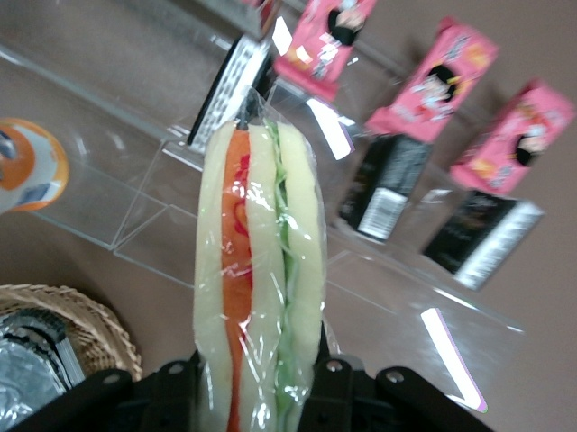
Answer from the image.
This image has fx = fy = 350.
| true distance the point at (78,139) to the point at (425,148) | 0.27 meters. |
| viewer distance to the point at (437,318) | 0.42 meters. |
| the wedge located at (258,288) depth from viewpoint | 0.11 meters. |
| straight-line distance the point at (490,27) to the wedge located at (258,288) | 0.40 meters. |
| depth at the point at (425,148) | 0.23 meters. |
